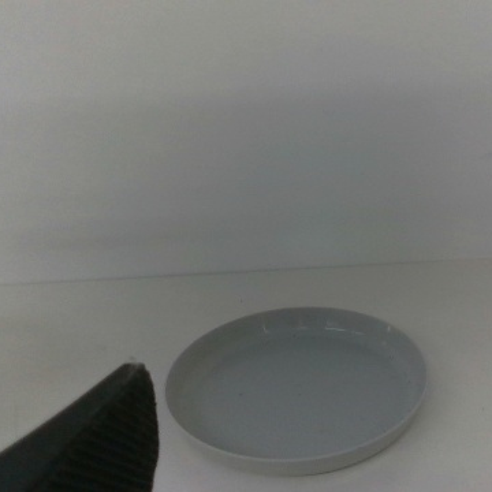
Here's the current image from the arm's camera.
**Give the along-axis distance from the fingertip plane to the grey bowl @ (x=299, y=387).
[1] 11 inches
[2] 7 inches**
1

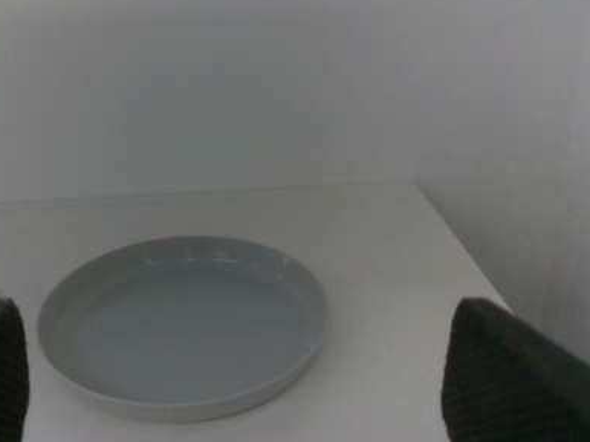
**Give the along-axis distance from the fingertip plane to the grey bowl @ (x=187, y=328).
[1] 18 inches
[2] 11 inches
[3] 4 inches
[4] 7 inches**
2

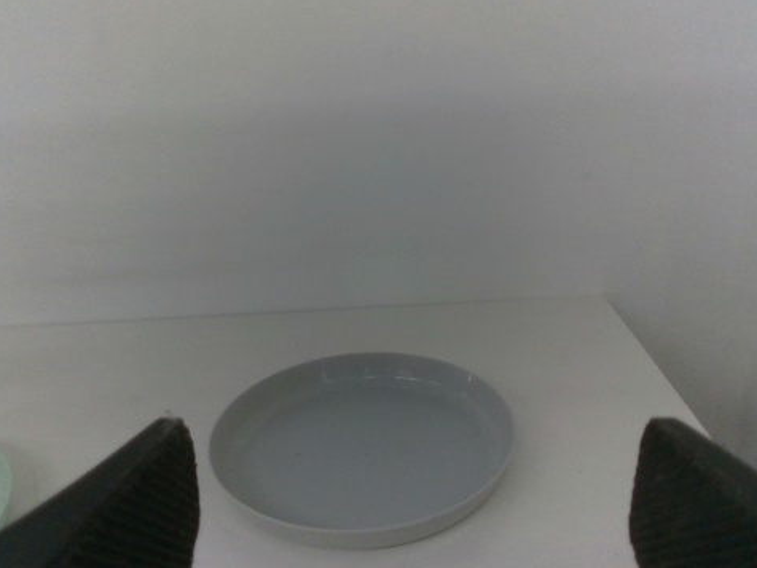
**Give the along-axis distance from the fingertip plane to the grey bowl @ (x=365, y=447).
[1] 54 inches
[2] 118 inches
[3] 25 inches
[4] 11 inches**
4

